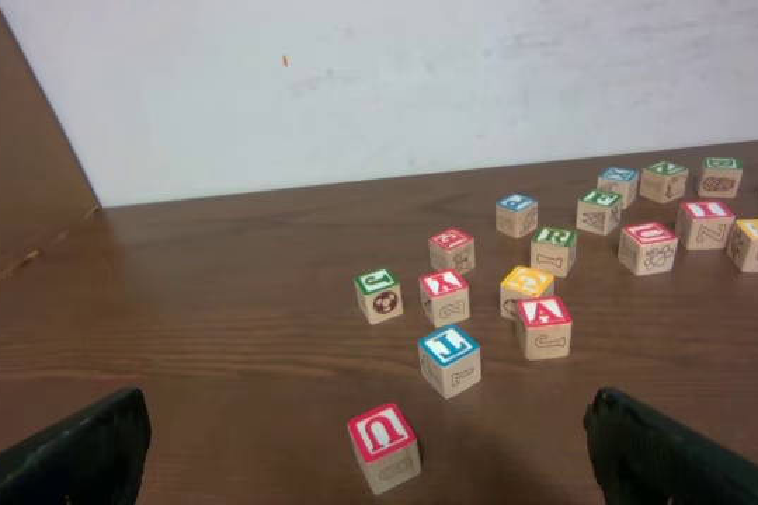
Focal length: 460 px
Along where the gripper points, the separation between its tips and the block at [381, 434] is 0.11 m.
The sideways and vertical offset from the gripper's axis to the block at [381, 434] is 0.01 m to the right and 0.12 m down.
